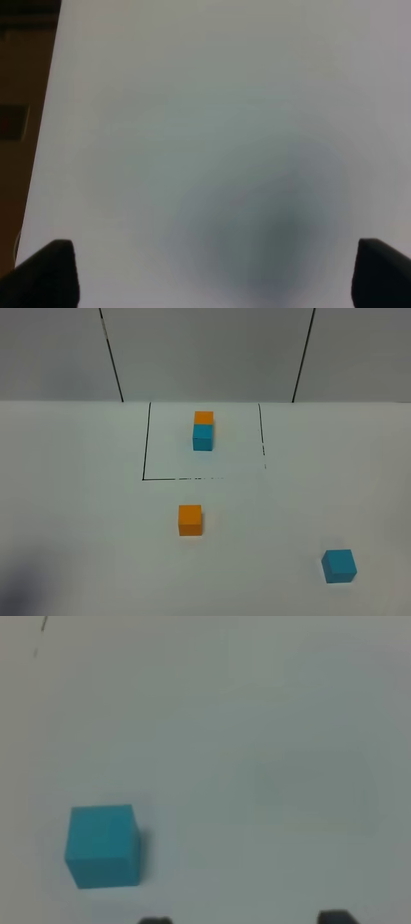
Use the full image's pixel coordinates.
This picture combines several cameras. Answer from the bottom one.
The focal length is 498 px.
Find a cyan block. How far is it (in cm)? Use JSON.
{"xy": [104, 846], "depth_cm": 19.4}
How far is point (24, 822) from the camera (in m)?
0.227
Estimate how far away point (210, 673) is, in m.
0.287
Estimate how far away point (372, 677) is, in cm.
28.5
